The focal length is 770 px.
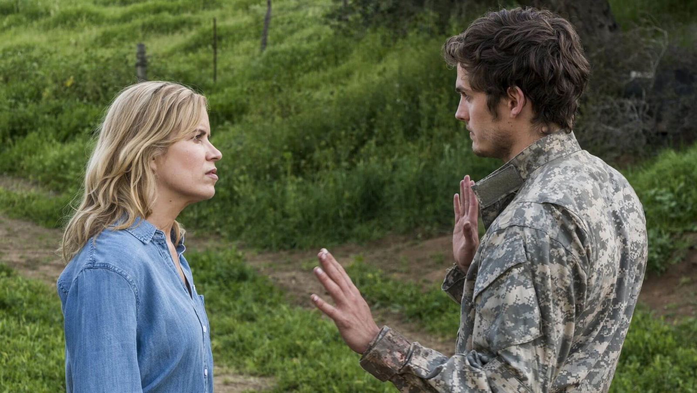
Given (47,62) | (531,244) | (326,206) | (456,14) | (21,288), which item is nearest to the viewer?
(531,244)

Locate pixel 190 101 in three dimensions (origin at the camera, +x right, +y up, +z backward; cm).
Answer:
(-50, 30, -241)

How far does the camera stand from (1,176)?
12016 mm

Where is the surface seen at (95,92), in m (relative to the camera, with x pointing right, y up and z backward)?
(-4.83, 1.98, -14.59)

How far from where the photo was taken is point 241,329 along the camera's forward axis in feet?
21.4

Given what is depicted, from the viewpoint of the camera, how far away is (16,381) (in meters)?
5.02

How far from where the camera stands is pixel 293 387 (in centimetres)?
547

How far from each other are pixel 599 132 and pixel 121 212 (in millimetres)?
8124

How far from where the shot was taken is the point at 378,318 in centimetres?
718

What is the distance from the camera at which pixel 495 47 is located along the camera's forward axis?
226 centimetres

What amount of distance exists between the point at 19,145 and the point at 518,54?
1205 centimetres

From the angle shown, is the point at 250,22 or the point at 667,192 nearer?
the point at 667,192

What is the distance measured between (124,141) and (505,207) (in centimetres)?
119

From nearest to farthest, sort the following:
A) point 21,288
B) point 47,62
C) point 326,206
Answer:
1. point 21,288
2. point 326,206
3. point 47,62

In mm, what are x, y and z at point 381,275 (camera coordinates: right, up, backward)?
(351, -834, -8062)

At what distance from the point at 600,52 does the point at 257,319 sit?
19.1ft

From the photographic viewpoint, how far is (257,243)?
9398 mm

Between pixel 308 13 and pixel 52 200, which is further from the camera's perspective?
pixel 308 13

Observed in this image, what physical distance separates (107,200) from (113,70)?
13506 millimetres

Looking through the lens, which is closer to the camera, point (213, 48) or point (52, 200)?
point (52, 200)

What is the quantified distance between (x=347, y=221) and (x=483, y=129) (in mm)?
7125

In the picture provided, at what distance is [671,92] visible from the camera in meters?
9.41

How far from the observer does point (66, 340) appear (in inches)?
82.0
